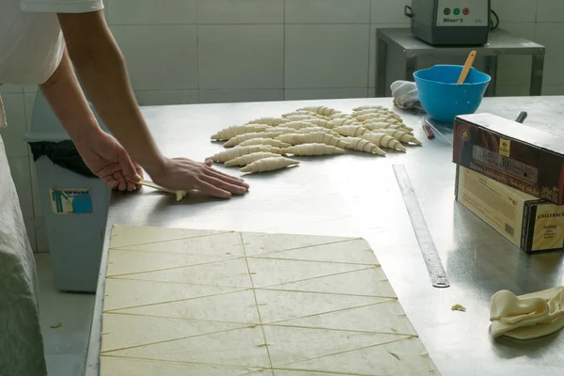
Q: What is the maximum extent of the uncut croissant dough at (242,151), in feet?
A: around 0.5 feet
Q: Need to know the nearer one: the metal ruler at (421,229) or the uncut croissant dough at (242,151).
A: the metal ruler
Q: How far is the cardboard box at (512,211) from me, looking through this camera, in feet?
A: around 6.4 feet
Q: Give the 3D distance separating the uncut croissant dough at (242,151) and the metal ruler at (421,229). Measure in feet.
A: around 1.7 feet
